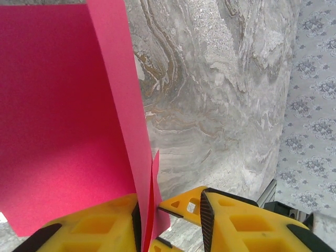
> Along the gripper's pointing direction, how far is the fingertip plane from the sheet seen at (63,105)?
2.3 centimeters
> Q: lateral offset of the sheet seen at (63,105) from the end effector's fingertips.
5.3 centimeters to the left
